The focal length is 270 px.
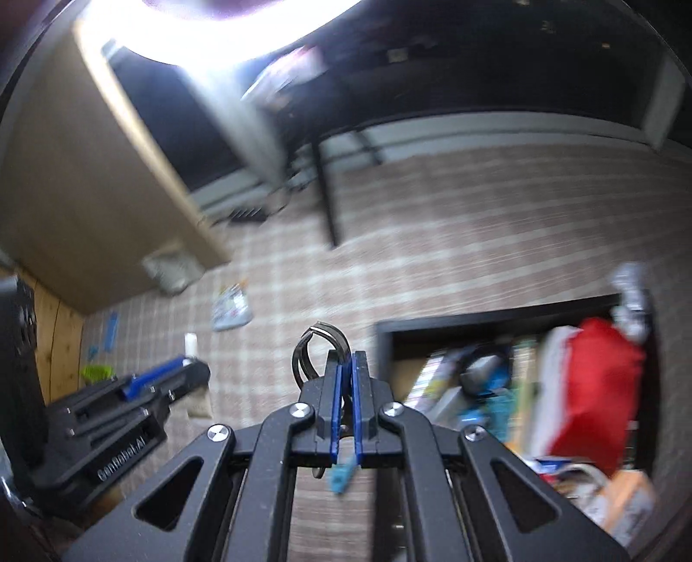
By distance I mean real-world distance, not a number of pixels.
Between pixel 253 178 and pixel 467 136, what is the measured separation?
337 mm

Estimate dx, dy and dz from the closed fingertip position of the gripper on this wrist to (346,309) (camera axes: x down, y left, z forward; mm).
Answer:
(-17, 1, 157)

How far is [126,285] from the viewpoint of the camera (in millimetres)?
373

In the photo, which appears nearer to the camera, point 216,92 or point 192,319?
point 216,92

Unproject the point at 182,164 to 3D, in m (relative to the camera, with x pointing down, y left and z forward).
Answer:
(-0.215, 0.280, 0.350)

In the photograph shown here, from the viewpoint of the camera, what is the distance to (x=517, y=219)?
272mm

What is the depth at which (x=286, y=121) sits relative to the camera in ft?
0.984

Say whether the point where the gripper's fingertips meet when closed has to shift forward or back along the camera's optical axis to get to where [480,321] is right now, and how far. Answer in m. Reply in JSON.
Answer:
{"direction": "forward", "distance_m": 0.079}

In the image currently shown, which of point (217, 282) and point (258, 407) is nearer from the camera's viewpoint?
point (258, 407)

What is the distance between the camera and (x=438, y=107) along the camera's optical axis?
1.014 ft

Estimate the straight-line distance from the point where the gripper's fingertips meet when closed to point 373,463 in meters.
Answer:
0.067

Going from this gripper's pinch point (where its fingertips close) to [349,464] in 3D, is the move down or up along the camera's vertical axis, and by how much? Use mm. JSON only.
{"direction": "down", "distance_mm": 137}

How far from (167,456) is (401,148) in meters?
0.573

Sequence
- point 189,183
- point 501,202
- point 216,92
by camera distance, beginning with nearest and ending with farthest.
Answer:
point 216,92, point 501,202, point 189,183

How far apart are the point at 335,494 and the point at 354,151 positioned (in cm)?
43.2

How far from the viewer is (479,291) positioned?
257 millimetres

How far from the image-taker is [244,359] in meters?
0.295

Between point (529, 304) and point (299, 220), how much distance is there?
1.000 ft

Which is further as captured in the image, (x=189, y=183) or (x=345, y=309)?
(x=189, y=183)

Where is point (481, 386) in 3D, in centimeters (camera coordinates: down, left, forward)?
(8.3, -11.7, 19.9)

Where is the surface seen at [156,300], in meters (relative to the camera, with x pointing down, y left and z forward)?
(0.016, 0.332, 0.375)

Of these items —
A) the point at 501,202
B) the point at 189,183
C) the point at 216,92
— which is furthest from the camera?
the point at 189,183

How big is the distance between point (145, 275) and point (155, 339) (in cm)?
11.1

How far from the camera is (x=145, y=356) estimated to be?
34.3cm

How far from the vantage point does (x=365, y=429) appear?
2.74 inches

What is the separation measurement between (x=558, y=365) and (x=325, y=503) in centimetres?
26.7

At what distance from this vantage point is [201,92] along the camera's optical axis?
0.721 ft
